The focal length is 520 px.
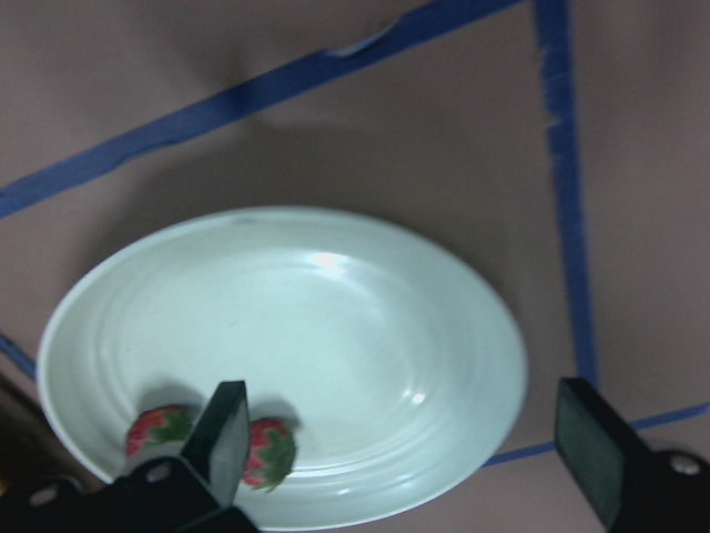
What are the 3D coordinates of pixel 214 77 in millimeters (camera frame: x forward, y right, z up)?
(155, -45, 56)

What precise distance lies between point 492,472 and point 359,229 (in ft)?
0.669

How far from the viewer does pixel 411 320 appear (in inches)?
8.40

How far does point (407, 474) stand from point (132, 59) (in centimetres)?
22.4

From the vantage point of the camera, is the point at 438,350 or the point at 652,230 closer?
the point at 652,230

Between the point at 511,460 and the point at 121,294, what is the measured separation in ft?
0.743

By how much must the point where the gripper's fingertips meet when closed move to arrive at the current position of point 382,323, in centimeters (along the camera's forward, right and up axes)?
(5.6, -0.4, 1.5)

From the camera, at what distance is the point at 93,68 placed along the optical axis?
152mm

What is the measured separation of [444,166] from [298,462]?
0.591ft

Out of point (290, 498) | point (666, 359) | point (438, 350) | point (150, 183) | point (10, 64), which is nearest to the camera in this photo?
point (10, 64)

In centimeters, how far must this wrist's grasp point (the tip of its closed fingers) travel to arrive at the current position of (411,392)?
8.6

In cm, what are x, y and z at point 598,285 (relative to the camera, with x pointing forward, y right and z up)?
(21.4, 9.7, -0.8)

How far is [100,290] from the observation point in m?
0.180

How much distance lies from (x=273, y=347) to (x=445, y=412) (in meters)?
0.088

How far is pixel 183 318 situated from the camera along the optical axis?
0.681 ft

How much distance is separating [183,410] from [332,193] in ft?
0.436

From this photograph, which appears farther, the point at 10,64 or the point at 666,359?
the point at 666,359

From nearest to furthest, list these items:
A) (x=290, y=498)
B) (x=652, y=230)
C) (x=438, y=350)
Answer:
1. (x=652, y=230)
2. (x=438, y=350)
3. (x=290, y=498)

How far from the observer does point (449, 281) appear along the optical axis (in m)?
0.188

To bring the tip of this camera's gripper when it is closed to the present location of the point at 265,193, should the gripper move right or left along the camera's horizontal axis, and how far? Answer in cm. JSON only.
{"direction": "left", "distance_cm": 4.5}

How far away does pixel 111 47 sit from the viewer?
14.9cm

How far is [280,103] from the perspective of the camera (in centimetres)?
16.1

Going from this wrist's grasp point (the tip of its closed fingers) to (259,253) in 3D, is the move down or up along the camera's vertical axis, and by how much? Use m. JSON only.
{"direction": "up", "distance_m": 0.043}

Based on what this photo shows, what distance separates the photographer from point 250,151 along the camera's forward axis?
170 mm

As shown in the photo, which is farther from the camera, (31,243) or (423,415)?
(423,415)

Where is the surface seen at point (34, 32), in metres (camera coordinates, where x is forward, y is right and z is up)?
(0.145, -0.093, 0.066)

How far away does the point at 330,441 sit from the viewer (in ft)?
0.867
